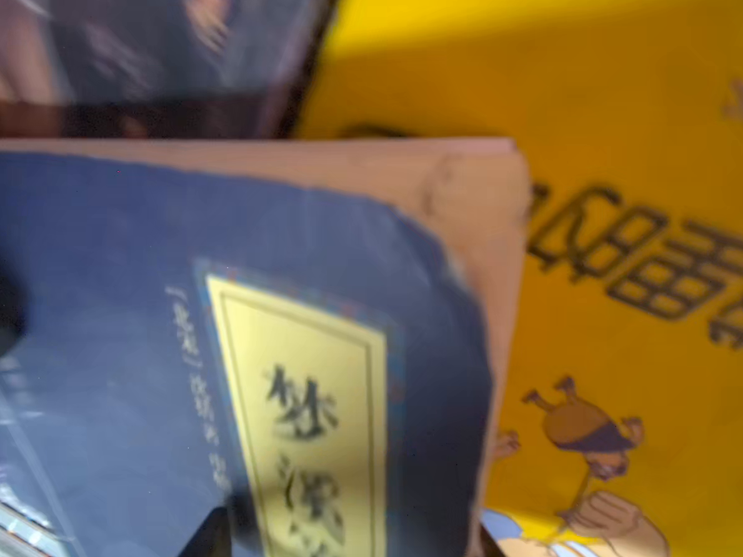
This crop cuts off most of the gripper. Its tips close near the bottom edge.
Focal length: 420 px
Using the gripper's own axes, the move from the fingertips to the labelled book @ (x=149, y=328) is 3.4 centimeters to the left, 4.6 centimeters up and 0.6 centimeters forward.
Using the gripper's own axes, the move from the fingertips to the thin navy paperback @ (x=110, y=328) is 4.4 centimeters to the left, 4.4 centimeters up and 1.1 centimeters forward.
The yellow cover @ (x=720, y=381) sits 7.8 centimeters from the gripper's fingertips.
